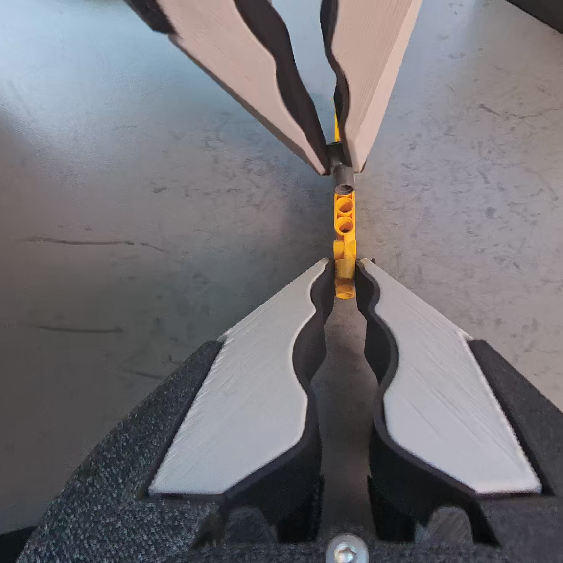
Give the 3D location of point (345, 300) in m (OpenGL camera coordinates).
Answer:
(0.027, -0.008, -0.156)

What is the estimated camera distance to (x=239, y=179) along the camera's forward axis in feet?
0.601

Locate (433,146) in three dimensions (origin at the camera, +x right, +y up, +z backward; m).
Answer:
(0.071, 0.062, -0.175)

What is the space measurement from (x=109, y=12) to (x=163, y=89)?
6.1 cm

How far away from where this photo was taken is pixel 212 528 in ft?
0.198

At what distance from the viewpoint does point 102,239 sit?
0.183 meters

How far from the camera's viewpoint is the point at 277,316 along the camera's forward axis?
0.344 ft

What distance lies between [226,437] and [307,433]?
15mm

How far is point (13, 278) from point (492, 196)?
0.202 meters

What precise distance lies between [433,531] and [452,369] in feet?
0.119

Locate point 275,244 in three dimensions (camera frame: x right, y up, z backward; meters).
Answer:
(0.000, 0.015, -0.169)

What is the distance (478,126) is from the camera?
0.573 feet

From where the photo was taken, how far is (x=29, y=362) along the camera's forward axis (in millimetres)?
167

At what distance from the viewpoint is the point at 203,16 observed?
0.330 ft

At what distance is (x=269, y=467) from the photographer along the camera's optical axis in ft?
0.217

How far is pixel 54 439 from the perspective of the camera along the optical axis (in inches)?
6.11
